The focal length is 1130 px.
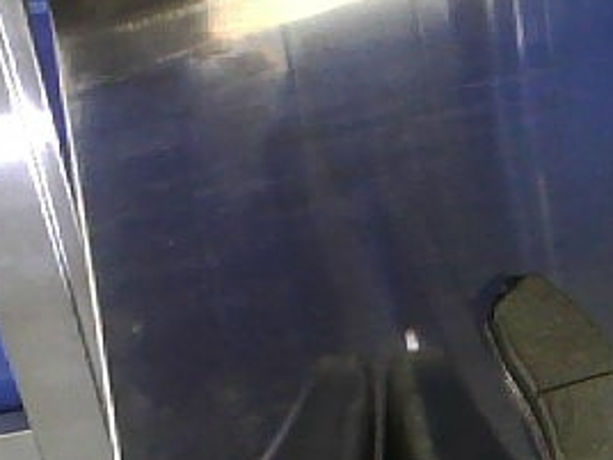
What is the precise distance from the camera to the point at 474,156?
0.481m

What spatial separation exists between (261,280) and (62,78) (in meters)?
0.154

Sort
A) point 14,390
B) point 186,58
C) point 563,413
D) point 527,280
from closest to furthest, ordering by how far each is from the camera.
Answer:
1. point 563,413
2. point 527,280
3. point 186,58
4. point 14,390

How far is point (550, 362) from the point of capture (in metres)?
0.396

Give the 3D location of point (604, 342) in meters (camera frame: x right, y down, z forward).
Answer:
(0.106, 0.040, 0.399)

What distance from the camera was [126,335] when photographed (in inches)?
16.57

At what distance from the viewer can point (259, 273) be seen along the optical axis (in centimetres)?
43.9

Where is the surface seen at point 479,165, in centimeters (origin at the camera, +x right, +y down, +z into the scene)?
(7.4, -2.7, 47.8)

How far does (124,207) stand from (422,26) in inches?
7.01

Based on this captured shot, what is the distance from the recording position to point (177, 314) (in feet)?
1.398

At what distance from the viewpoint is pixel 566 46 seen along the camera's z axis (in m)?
0.535

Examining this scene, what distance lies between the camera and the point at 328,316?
423 millimetres

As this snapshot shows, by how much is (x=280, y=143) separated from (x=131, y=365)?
126 mm

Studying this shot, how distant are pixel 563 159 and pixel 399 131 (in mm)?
72

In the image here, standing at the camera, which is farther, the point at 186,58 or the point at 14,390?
the point at 14,390

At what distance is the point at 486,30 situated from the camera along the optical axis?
544 mm

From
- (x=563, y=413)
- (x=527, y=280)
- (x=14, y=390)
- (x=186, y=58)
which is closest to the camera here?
(x=563, y=413)

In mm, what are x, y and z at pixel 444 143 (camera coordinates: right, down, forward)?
(60, -38, 487)

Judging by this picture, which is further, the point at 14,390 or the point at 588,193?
the point at 14,390

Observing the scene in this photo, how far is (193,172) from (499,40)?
0.167 metres

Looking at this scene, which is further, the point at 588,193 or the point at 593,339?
the point at 588,193

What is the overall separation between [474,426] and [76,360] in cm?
67.6

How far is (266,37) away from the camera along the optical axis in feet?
1.774
